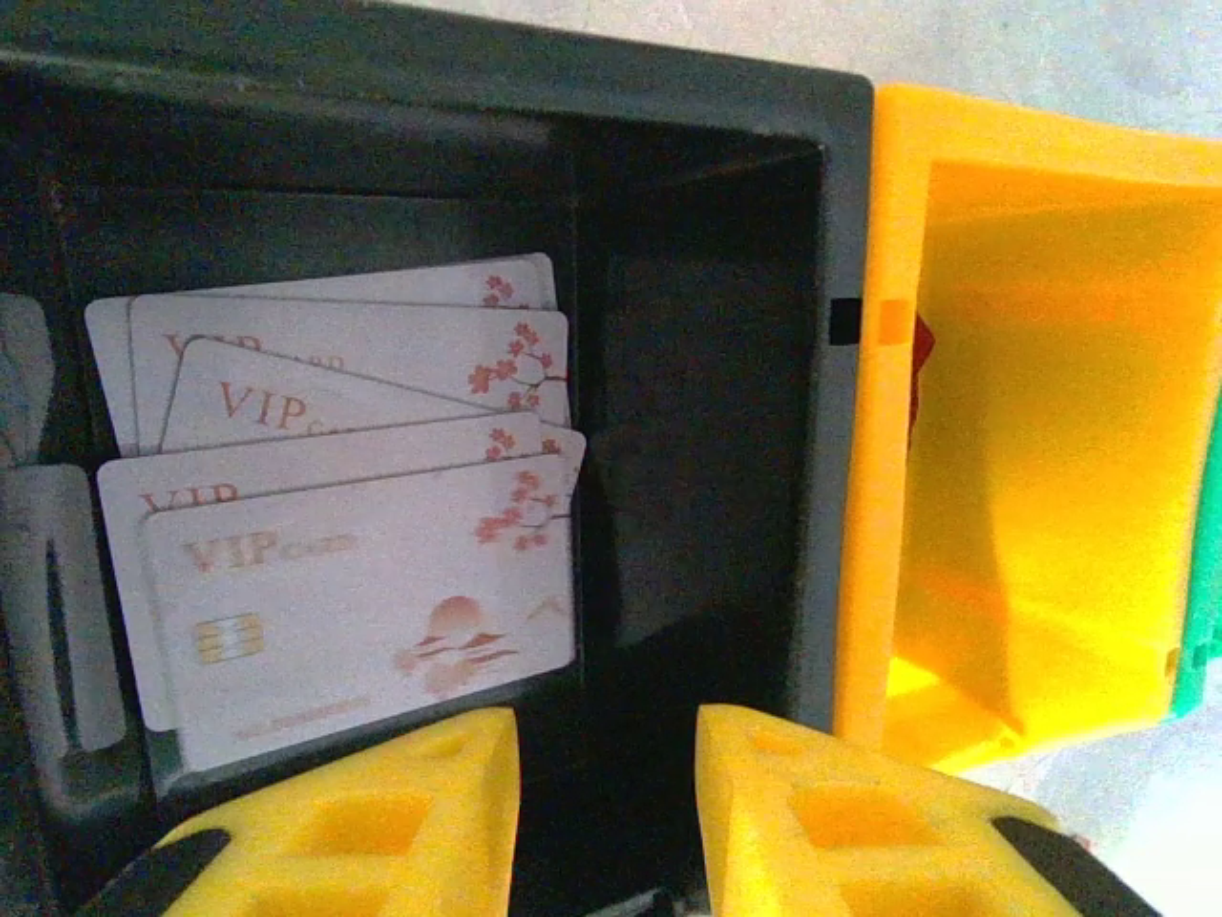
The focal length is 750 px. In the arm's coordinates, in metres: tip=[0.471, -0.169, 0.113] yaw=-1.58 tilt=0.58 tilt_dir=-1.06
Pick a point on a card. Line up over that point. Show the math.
Card: at (319, 612)
Where the gripper would land: (416, 566)
Gap right in the image ≈ -0.021 m
Gap up in the image ≈ -0.007 m
Image right, in the arm's axes = (cos(yaw), sin(yaw)) = (cos(-1.58), sin(-1.58)) = (-0.009, -1.000)
Image up, in the arm's axes = (-sin(yaw), cos(yaw)) = (1.000, -0.009)
Move = gap right × image right + gap up × image up = -0.021 × (-0.009, -1.000) + (-0.007) × (1.000, -0.009) = (-0.007, 0.021) m
Goal = tip + move = (0.471, -0.169) + (-0.007, 0.021) = (0.464, -0.148) m
Distance to move = √((-0.007)² + 0.021²) = 0.022 m
Lined up already (within 0.02 m)? 0.022 ≥ 0.02, so no
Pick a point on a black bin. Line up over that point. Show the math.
Black bin: at (117, 167)
Where the gripper would land: (416, 566)
Gap right in the image ≈ -0.049 m
Gap up in the image ≈ 0.078 m
Image right, in the arm's axes = (cos(yaw), sin(yaw)) = (cos(-1.58), sin(-1.58)) = (-0.009, -1.000)
Image up, in the arm's axes = (-sin(yaw), cos(yaw)) = (1.000, -0.009)
Move = gap right × image right + gap up × image up = -0.049 × (-0.009, -1.000) + 0.078 × (1.000, -0.009) = (0.078, 0.048) m
Goal = tip + move = (0.471, -0.169) + (0.078, 0.048) = (0.549, -0.121) m
Distance to move = √(0.078² + 0.048²) = 0.092 m
Lined up already (within 0.02 m)? 0.092 ≥ 0.02, so no
